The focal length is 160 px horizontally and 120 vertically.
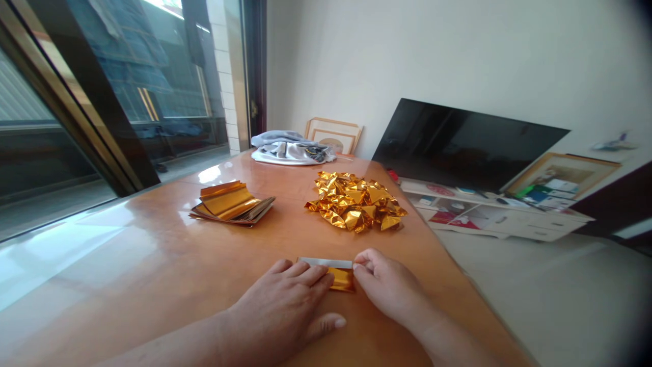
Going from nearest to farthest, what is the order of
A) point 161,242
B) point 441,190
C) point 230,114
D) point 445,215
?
point 161,242
point 230,114
point 441,190
point 445,215

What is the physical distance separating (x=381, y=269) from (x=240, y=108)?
145.9cm

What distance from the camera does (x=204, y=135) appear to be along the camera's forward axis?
1.082m

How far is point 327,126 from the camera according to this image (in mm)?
1419

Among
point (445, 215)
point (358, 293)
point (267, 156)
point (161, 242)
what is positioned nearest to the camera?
point (358, 293)

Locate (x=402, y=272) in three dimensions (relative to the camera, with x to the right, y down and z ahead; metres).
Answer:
(0.109, 0.163, 0.238)

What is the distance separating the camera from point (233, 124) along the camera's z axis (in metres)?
1.312

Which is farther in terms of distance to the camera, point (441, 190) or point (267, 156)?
point (441, 190)

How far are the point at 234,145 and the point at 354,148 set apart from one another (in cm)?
105.7

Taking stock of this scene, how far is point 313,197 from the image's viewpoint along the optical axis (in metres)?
0.539

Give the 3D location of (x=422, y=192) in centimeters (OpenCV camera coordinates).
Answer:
(81.6, 4.3, 139.5)

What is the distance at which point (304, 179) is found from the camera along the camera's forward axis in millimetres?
674

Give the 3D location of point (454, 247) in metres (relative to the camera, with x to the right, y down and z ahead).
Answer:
(1.376, 0.858, 1.771)

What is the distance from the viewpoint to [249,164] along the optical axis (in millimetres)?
1399

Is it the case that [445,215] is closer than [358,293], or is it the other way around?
[358,293]

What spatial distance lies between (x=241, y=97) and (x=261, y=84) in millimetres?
174

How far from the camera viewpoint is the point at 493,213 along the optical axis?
1.599 meters

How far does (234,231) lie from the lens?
1.190 ft

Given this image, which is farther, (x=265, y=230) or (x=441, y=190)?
(x=441, y=190)

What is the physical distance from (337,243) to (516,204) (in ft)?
7.123

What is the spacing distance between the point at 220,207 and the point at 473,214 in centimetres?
219.7

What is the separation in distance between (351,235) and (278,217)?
20.0 cm

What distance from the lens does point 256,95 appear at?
3.660 ft
